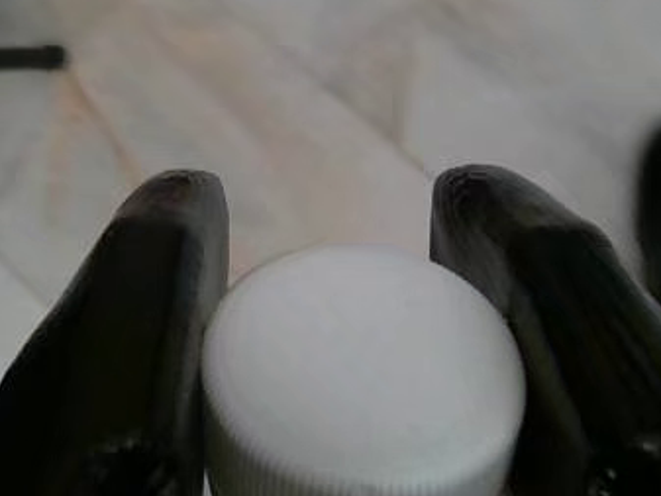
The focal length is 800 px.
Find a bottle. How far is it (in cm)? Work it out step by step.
Location: (365, 375)
Edge pixels: (207, 426), (517, 430)
Apparent size = √((517 − 207)² + (430 − 426)²) = 310 px
Actual size ≈ 2.5 cm
Distance from the camera = focal length × actual size ÷ apparent size = 800 × 2.5 ÷ 310 = 6.5 cm
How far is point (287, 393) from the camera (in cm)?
6.5
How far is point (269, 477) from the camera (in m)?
0.062
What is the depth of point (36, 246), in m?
0.694
